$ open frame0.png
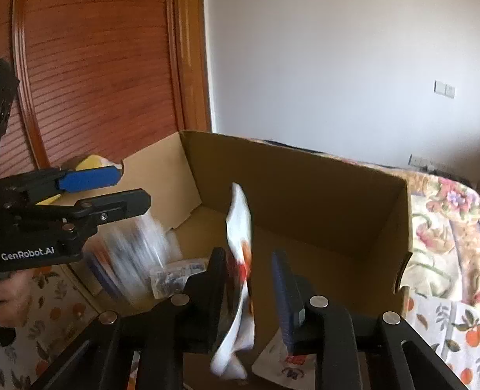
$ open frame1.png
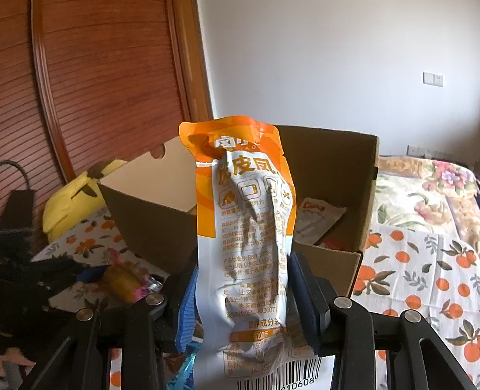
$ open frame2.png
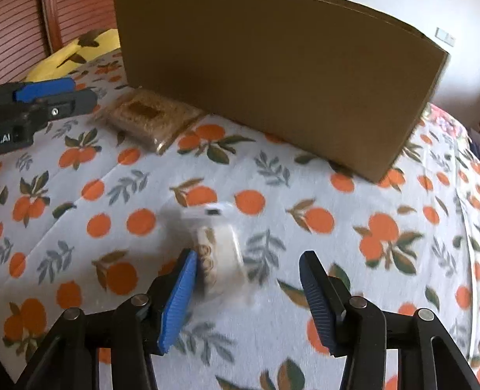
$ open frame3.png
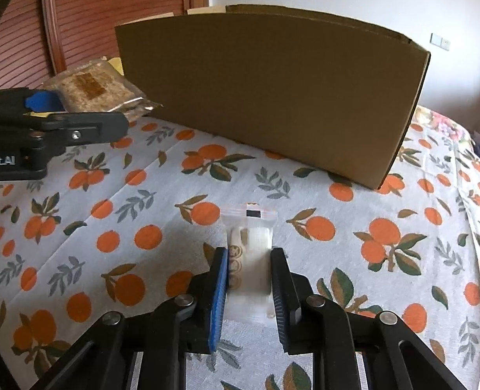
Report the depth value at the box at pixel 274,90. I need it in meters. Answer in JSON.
{"answer_m": 0.17}
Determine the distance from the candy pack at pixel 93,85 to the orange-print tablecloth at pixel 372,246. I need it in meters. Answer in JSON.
{"answer_m": 0.23}
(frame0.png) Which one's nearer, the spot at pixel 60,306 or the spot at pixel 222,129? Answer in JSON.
{"answer": "spot at pixel 60,306"}
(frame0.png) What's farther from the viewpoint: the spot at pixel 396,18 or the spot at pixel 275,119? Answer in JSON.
{"answer": "spot at pixel 275,119"}
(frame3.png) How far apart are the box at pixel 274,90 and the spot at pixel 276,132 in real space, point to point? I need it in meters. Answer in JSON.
{"answer_m": 0.04}
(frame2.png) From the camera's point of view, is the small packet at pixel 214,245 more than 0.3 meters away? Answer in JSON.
{"answer": false}
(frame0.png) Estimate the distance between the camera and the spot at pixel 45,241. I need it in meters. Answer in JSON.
{"answer_m": 0.09}
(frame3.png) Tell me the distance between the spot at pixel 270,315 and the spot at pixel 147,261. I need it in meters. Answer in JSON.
{"answer_m": 0.08}
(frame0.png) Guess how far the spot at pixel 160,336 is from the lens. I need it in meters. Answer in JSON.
{"answer_m": 0.06}
